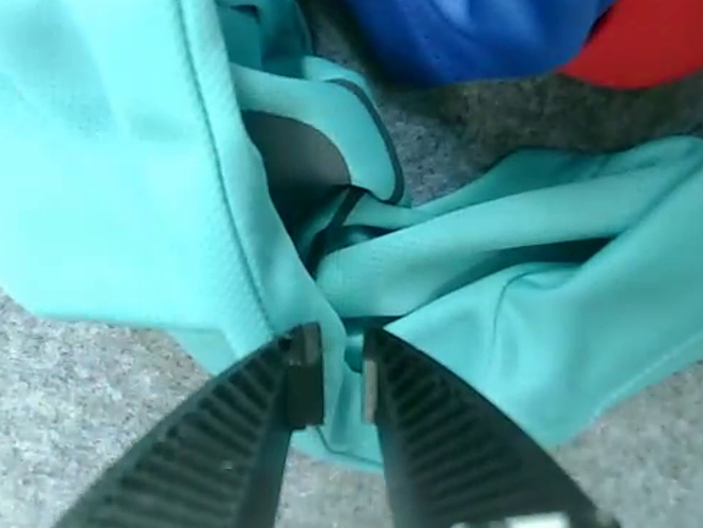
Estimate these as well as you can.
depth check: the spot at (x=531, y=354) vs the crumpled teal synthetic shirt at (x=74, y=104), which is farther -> the spot at (x=531, y=354)
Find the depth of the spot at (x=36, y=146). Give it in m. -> 0.13 metres
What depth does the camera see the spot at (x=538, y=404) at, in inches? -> 6 inches
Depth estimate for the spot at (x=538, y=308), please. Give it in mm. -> 145 millimetres
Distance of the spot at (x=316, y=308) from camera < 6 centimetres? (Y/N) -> N
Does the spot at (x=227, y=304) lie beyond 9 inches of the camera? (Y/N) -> N
